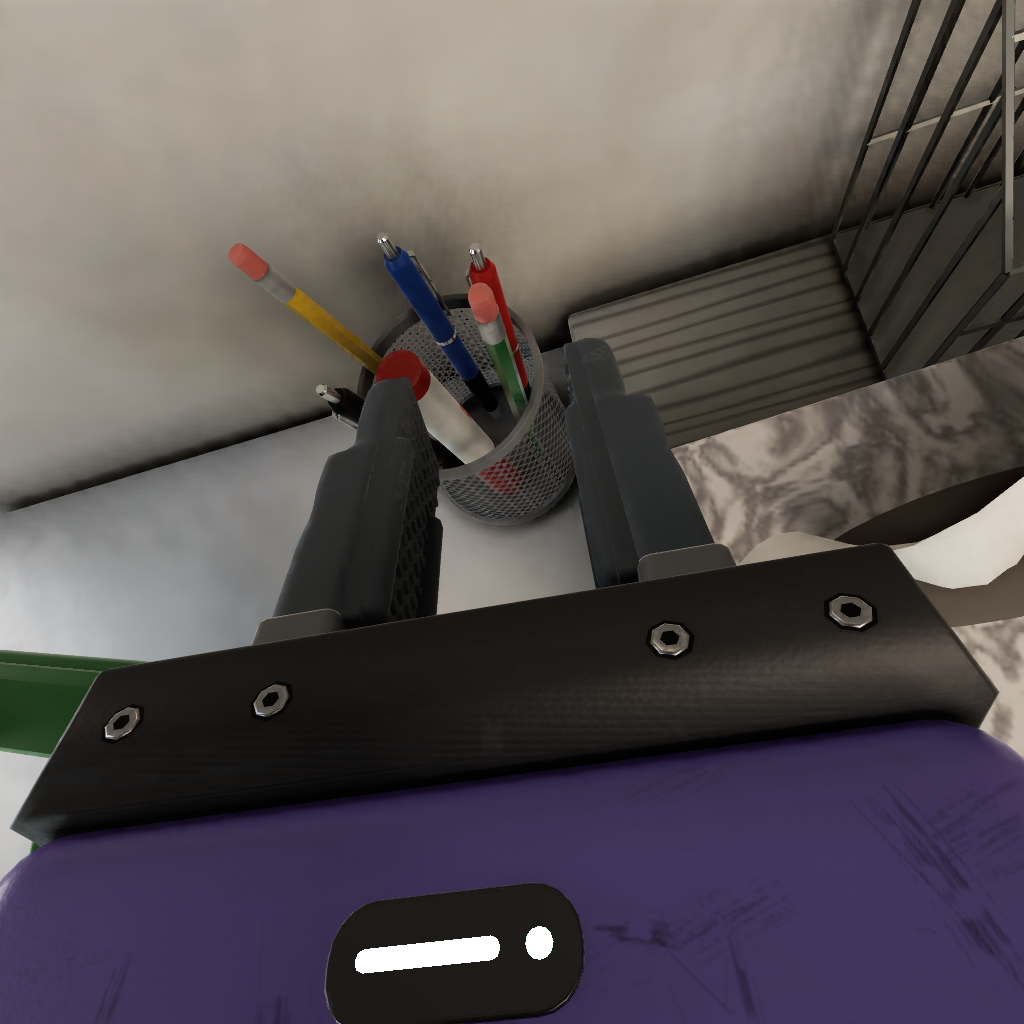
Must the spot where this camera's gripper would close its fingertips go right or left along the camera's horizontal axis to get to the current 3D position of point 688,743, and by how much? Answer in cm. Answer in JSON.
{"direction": "right", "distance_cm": 2.0}

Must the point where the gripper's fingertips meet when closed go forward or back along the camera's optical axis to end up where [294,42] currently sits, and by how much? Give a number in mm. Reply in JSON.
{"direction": "forward", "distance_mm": 26}

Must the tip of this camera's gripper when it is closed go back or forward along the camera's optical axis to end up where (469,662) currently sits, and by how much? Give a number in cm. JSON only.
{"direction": "back", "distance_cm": 8.7}

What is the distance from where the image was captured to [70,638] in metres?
0.397

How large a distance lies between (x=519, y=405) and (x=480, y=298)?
0.253ft

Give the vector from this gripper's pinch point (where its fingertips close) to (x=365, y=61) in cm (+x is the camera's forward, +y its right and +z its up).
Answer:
(3.4, -4.1, 11.3)

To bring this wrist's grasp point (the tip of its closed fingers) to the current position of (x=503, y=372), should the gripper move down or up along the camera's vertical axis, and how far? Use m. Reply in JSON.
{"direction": "up", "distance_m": 0.022}

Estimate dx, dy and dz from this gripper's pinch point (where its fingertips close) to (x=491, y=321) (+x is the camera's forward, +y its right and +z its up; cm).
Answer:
(2.2, -0.2, 2.9)

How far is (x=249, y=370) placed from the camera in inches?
13.13

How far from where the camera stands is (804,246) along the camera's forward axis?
292mm

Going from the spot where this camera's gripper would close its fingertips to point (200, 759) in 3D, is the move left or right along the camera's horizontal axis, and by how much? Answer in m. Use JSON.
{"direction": "left", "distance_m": 0.028}

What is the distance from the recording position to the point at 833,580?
63 millimetres

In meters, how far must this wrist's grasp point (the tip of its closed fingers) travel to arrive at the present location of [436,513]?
0.200

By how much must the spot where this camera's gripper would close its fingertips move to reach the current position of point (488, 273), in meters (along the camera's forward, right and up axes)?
(0.061, -0.005, 0.058)

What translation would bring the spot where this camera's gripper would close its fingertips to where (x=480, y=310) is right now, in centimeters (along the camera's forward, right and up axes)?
(1.5, -0.5, 3.0)

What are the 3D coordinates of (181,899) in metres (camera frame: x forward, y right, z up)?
(0.051, -0.028, -0.033)

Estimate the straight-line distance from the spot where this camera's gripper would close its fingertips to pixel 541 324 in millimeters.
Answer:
205

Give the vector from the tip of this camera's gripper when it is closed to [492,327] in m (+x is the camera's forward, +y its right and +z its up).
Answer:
(0.024, -0.002, 0.028)
